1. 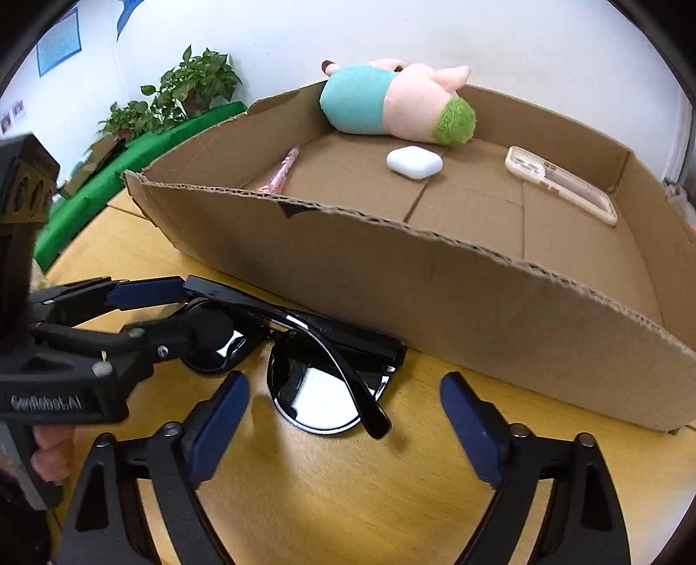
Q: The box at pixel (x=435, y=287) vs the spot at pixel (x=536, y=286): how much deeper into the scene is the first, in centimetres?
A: 2.1 centimetres
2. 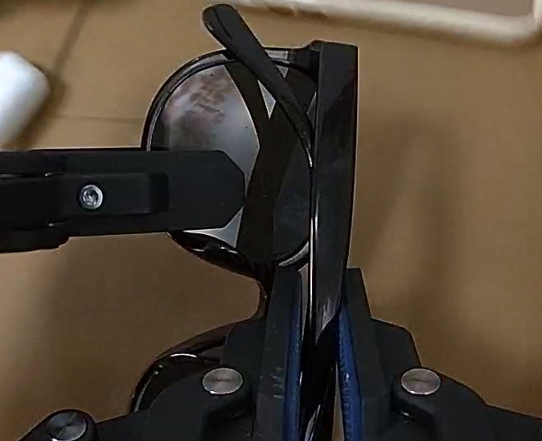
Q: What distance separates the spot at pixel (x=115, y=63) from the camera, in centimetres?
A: 21.2 centimetres
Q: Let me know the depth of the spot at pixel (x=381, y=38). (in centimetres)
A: 17.3 centimetres
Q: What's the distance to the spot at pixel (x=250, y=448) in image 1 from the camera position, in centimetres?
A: 10.8 centimetres
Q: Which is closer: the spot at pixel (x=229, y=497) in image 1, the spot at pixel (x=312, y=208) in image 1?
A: The spot at pixel (x=312, y=208) in image 1
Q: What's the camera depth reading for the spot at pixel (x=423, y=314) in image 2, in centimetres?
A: 14.3 centimetres
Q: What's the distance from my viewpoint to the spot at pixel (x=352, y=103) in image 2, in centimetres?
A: 12.0 centimetres
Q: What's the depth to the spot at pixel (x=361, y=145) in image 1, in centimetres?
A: 27.5 centimetres
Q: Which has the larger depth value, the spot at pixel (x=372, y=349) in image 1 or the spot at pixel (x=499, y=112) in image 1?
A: The spot at pixel (x=499, y=112) in image 1
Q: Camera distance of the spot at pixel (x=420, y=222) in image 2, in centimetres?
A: 15.1 centimetres
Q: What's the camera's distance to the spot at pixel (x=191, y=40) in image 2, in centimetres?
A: 20.1 centimetres
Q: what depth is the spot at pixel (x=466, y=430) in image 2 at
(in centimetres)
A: 6.7 centimetres
